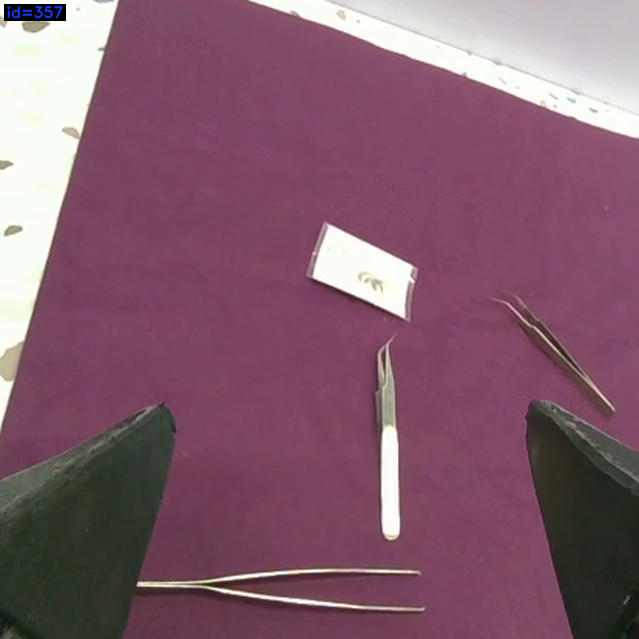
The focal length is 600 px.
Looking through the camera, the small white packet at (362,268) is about 396 mm away.
